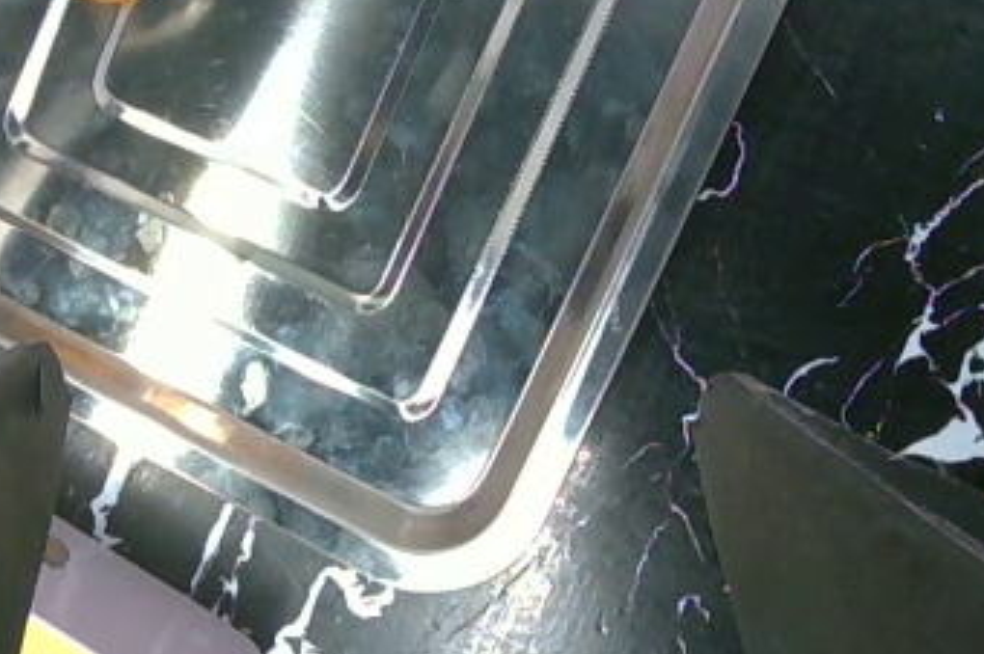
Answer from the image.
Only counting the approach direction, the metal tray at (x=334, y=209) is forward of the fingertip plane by 13.5cm.
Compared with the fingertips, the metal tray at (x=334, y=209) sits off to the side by 1.1cm left.
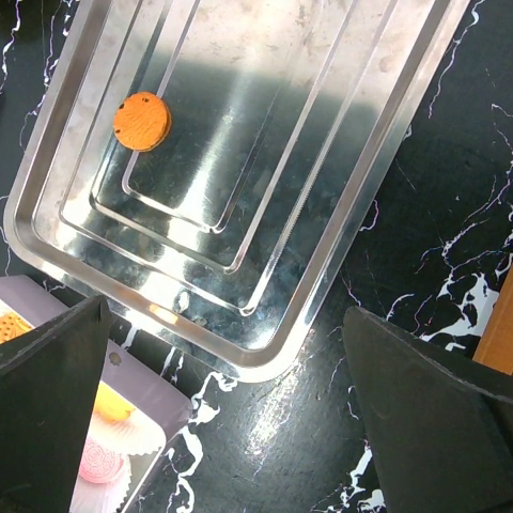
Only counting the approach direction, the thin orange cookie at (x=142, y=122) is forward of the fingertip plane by 19.5cm.
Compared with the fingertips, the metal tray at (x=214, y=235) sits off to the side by 0.7cm left.
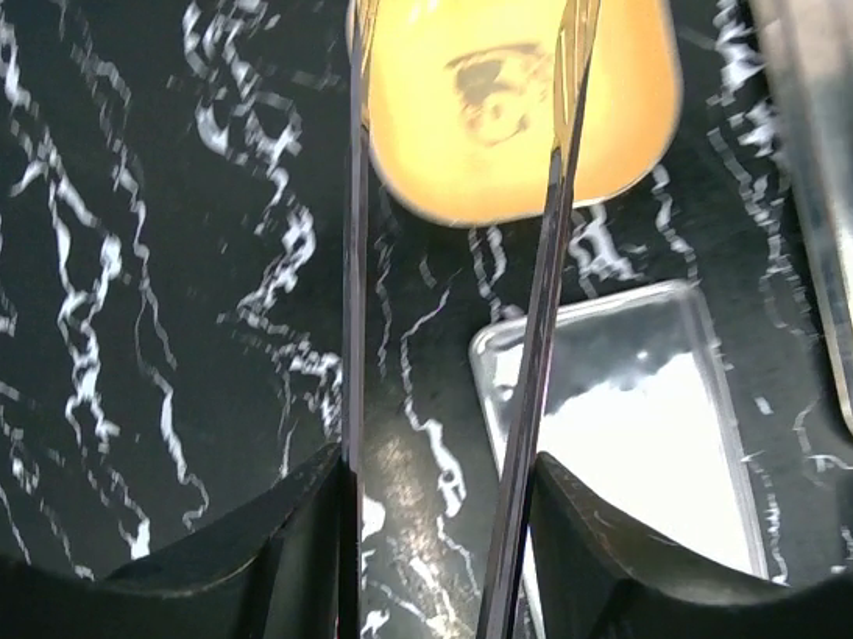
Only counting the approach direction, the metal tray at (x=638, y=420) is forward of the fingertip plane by 10.7cm.
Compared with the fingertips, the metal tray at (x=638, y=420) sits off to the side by 9.8cm right.
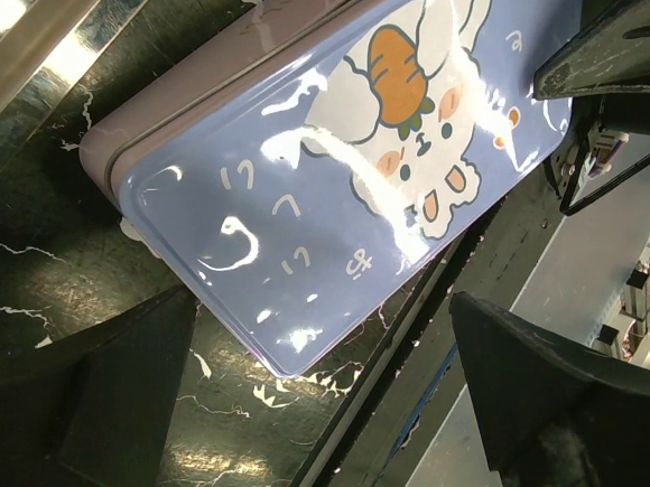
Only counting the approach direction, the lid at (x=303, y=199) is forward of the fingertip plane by 2.3cm.
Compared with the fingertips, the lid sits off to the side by 0.8cm left.
